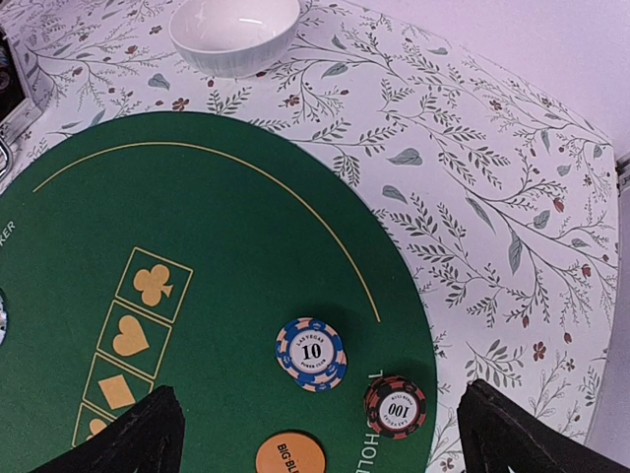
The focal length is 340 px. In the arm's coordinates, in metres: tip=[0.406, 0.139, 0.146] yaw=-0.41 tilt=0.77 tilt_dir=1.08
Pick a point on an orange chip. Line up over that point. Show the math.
Orange chip: pixel (287, 452)
Going straight down, the gripper lands at: (307, 375)
Offset right in the image: about -0.015 m
Offset up in the image: about -0.059 m
Image right, in the arm's axes = (cos(yaw), sin(yaw)) = (cos(-0.41), sin(-0.41)) = (0.917, -0.399)
Image up, in the arm's axes = (-sin(yaw), cos(yaw)) = (0.399, 0.917)
Move = offset right * image right + offset up * image up = -0.015 * (0.917, -0.399) + (-0.059) * (0.399, 0.917) = (-0.037, -0.048) m
Target = tip + move = (0.406, 0.139) + (-0.037, -0.048) = (0.369, 0.091) m
Distance to move = sqrt((-0.037)^2 + (-0.048)^2) = 0.061 m
Already lined up (within 0.02 m)? 0.061 >= 0.02, so no
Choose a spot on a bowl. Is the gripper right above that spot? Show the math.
Bowl: pixel (228, 38)
Going straight down, the gripper lands at: (307, 375)
Offset right in the image: about -0.075 m
Offset up in the image: about 0.296 m
Image right, in the arm's axes = (cos(yaw), sin(yaw)) = (cos(-0.41), sin(-0.41)) = (0.917, -0.399)
Image up, in the arm's axes = (-sin(yaw), cos(yaw)) = (0.399, 0.917)
Move = offset right * image right + offset up * image up = -0.075 * (0.917, -0.399) + 0.296 * (0.399, 0.917) = (0.049, 0.301) m
Target = tip + move = (0.406, 0.139) + (0.049, 0.301) = (0.455, 0.440) m
Distance to move = sqrt(0.049^2 + 0.301^2) = 0.305 m
Lined up (within 0.02 m)? 0.305 >= 0.02, so no
